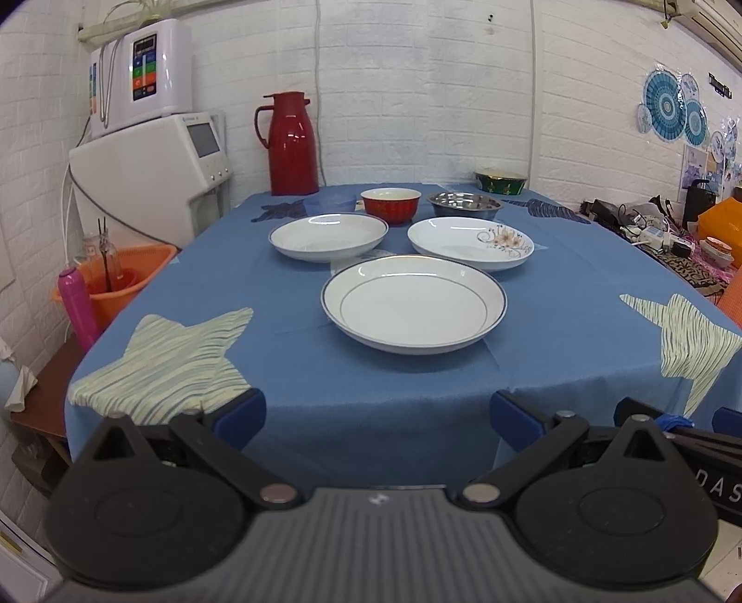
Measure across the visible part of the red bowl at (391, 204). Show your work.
Real size ≈ 9.2 cm
Opposite edges: (364, 206), (417, 206)
Size in pixels = 417 - 364 = 53 px
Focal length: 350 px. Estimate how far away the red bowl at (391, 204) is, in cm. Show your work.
Depth = focal length × real size / size in pixels = 350 × 9.2 / 53 = 60.8 cm
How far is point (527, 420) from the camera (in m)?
0.105
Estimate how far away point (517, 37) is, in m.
0.776
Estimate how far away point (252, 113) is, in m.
0.849
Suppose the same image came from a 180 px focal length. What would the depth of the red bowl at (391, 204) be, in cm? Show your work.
Depth = focal length × real size / size in pixels = 180 × 9.2 / 53 = 31.2 cm
